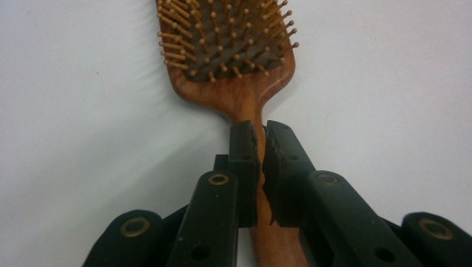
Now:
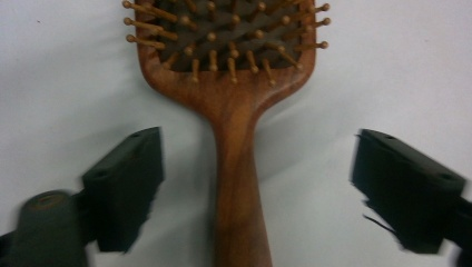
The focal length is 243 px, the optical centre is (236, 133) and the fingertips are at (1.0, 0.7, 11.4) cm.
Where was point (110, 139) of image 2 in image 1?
[153, 145]
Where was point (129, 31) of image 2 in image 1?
[163, 60]
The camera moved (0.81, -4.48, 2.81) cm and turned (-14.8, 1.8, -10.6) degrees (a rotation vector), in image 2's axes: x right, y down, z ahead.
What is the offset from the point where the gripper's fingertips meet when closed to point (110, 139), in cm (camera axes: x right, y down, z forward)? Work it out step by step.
Same point in image 1: (153, 145)
Lens distortion: small
With the camera's turn undone = (153, 145) rotated by (14.8, -1.8, 10.6) degrees = (147, 65)
Shift in y = 65 − 139 = -74 px
Pixels from centre = 65 − 133 = -68 px
Depth = (focal length × move down − pixels from centre × move ahead) ÷ shift = (243 × (-4.48) − (-68) × 2.81) ÷ (-74) = (-1088.64 − (-191.08)) ÷ (-74) = -897.56 ÷ (-74) = 12.1 cm
Right of the camera = (x − centre x) × depth ÷ focal length = (110 − 236) × 12.1 ÷ 243 = -6.3 cm
Down from the camera = (y − centre y) × depth ÷ focal length = (139 − 133) × 12.1 ÷ 243 = 0.3 cm
Offset = (right, down, depth) − fingertips = (-6.3, 0.3, 12.1) − (1.0, 0.7, 11.4) = (-7.3, -0.4, 0.7) cm
Would the fingertips close on that exact spot? no
